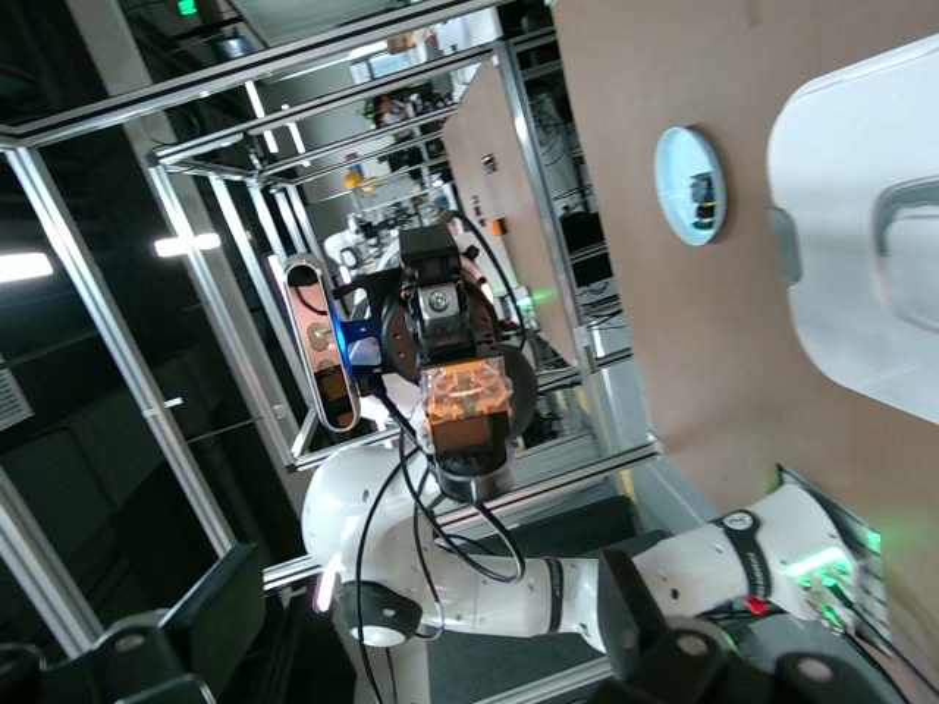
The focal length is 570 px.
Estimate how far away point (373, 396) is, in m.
0.374
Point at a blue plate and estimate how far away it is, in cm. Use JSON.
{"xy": [690, 175], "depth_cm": 85.5}
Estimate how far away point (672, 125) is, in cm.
89.5
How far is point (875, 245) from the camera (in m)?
0.379
